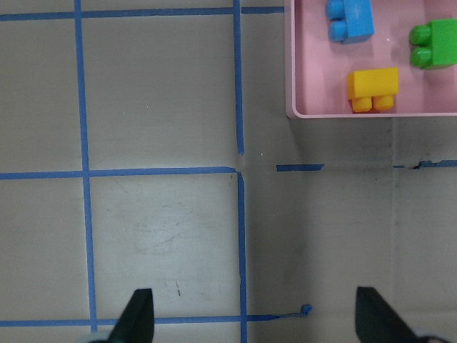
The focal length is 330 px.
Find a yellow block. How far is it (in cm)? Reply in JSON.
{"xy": [378, 83], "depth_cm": 46.9}
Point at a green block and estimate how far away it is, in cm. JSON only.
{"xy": [435, 38], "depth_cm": 46.6}
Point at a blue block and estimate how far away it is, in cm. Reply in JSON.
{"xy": [353, 25], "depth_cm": 46.5}
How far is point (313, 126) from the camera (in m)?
0.509
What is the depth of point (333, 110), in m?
0.504
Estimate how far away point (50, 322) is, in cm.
52.8
